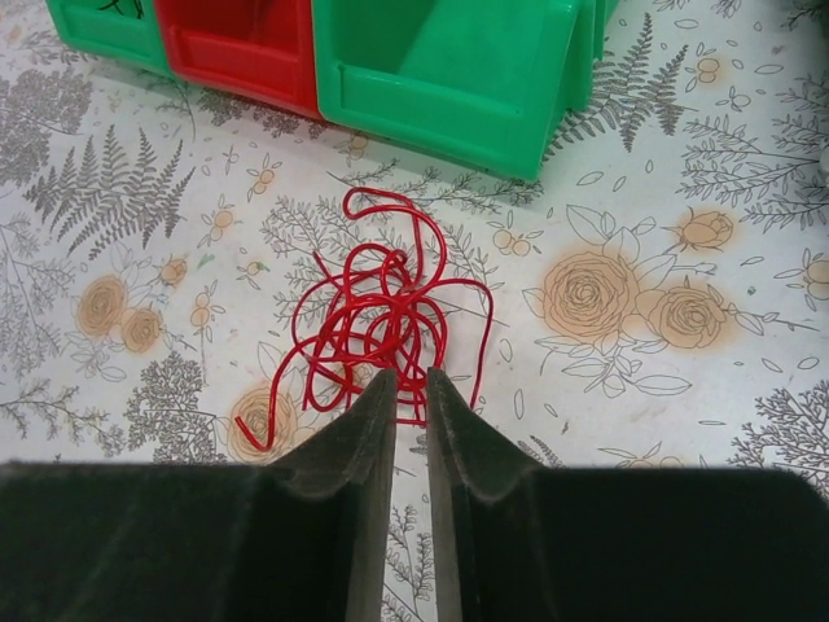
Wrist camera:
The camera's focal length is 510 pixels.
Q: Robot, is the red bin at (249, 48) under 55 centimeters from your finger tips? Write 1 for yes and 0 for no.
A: 1
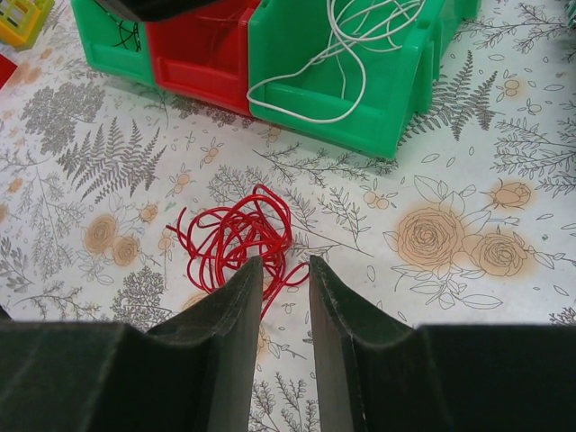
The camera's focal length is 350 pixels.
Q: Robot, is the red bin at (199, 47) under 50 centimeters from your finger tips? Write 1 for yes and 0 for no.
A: 1
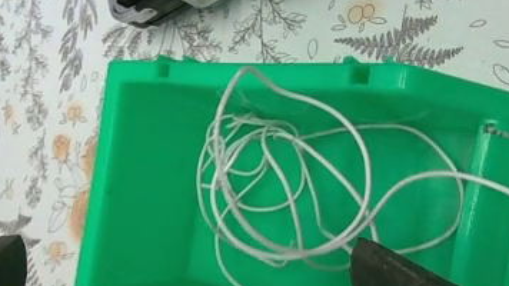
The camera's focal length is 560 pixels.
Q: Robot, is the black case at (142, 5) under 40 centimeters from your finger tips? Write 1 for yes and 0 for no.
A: 1
